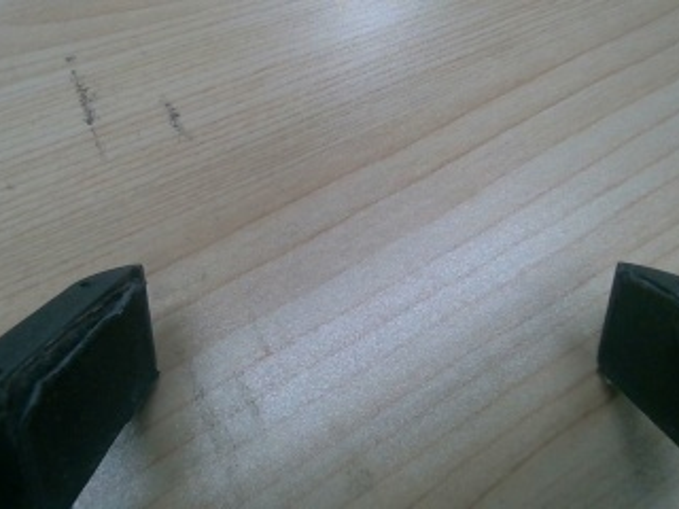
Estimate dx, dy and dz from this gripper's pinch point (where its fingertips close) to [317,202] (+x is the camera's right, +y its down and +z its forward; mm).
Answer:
(-12, -21, 2)

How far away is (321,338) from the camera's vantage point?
100 millimetres

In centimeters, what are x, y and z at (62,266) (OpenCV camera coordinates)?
(-6.5, 0.3, 10.6)

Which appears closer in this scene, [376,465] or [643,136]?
[376,465]

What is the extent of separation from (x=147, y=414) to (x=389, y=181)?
0.254 ft

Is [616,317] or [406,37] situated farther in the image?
[406,37]

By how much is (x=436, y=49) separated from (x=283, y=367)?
105 millimetres

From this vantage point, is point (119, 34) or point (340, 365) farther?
point (119, 34)

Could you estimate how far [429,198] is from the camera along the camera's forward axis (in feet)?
0.38

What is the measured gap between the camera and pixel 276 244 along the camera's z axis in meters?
0.11

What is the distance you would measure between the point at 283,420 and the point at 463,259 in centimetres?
5.4

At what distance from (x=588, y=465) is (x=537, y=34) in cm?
12.3

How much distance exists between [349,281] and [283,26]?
0.09 meters

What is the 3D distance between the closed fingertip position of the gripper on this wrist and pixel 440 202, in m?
0.03

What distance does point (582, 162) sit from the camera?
122mm

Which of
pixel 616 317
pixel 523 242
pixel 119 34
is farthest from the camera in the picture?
pixel 119 34

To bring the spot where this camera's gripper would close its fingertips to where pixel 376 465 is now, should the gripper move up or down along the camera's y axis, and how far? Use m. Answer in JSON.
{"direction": "down", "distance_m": 0.033}

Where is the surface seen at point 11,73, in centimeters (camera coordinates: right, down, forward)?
(-9.8, -5.4, 13.3)

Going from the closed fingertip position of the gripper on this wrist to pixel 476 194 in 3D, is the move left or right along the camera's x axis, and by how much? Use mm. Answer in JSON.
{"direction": "right", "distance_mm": 28}

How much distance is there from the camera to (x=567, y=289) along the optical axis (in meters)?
0.11

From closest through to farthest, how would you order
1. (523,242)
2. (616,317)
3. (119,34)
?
(616,317), (523,242), (119,34)

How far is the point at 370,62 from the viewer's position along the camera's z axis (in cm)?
13.7

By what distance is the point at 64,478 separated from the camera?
62mm

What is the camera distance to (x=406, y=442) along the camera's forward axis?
0.299ft

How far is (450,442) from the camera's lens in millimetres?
91

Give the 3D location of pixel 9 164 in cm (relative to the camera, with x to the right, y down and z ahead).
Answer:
(-8.7, -2.4, 11.9)

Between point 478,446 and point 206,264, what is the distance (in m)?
0.07
